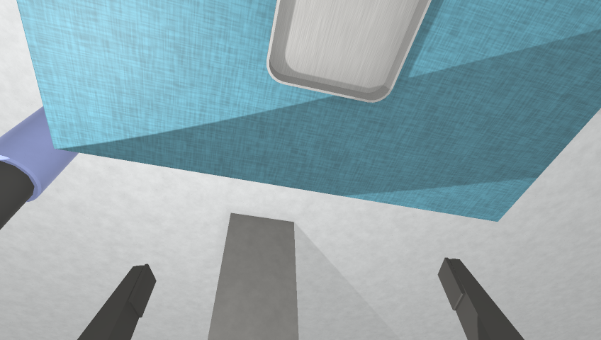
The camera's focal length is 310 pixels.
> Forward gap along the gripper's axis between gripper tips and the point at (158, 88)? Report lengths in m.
0.309 meters.
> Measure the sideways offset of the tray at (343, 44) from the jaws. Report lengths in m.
Right: 0.058 meters.
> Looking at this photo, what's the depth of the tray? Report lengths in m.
0.367 meters.
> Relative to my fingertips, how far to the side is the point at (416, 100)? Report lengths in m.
Right: 0.163 meters.
